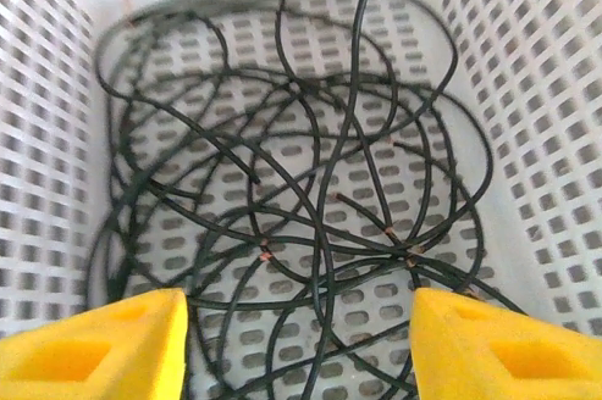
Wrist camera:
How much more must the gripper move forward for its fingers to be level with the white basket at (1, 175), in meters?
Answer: 0.081 meters
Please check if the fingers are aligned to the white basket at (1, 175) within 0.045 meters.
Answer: no
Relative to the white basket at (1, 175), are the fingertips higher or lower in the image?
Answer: lower
